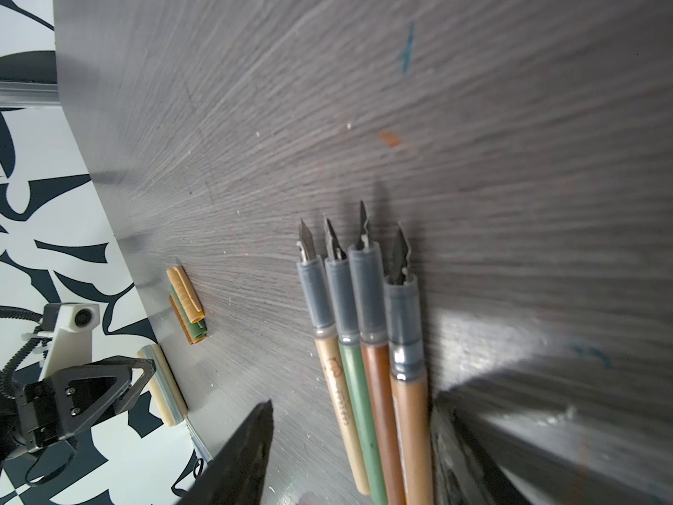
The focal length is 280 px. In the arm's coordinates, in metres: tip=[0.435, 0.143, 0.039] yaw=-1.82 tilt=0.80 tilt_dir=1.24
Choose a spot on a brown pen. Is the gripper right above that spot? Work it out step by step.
Brown pen: at (364, 251)
Spot straight below the gripper: (371, 397)
Offset right in the picture ≈ -0.006 m
Offset up in the picture ≈ 0.051 m
Picture right, in the arm's axes = (cos(yaw), sin(yaw)) = (cos(-1.82), sin(-1.82)) = (-0.247, -0.969)
Picture up, in the arm's axes = (-sin(yaw), cos(yaw)) = (0.969, -0.247)
Move = offset right * picture right + offset up * picture up = -0.006 * (-0.247, -0.969) + 0.051 * (0.969, -0.247) = (0.051, -0.007) m
New position = tip + move = (0.435, 0.143) + (0.051, -0.007) = (0.486, 0.136) m
Distance to move = sqrt(0.051^2 + (-0.007)^2) = 0.051 m
Lined up (within 0.02 m)? 0.051 >= 0.02, so no
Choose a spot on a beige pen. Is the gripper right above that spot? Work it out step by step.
Beige pen: at (409, 372)
Spot straight below the gripper: (371, 397)
Offset right in the picture ≈ 0.013 m
Offset up in the picture ≈ 0.020 m
Picture right, in the arm's axes = (cos(yaw), sin(yaw)) = (cos(-1.82), sin(-1.82)) = (-0.247, -0.969)
Picture up, in the arm's axes = (-sin(yaw), cos(yaw)) = (0.969, -0.247)
Move = offset right * picture right + offset up * picture up = 0.013 * (-0.247, -0.969) + 0.020 * (0.969, -0.247) = (0.016, -0.018) m
New position = tip + move = (0.435, 0.143) + (0.016, -0.018) = (0.451, 0.125) m
Distance to move = sqrt(0.016^2 + (-0.018)^2) = 0.024 m
Lined up (within 0.02 m)? 0.024 >= 0.02, so no
